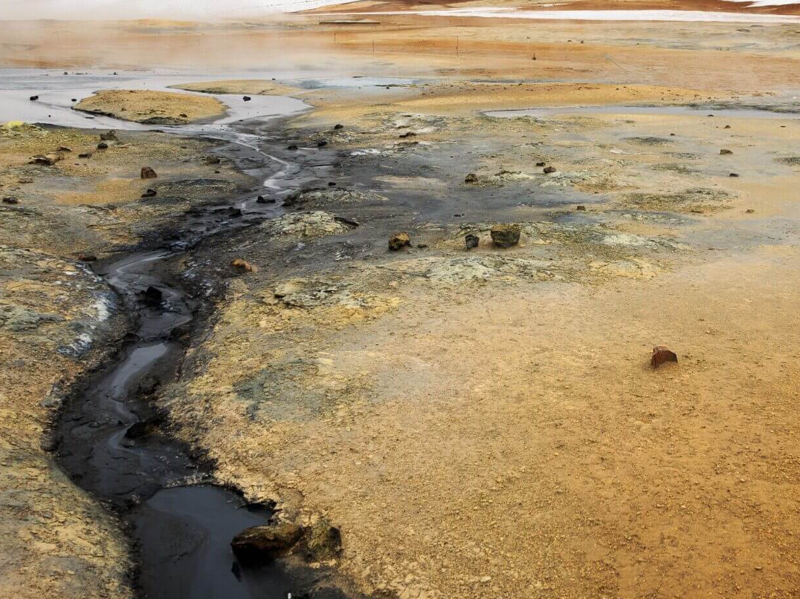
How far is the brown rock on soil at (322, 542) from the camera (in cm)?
421.9
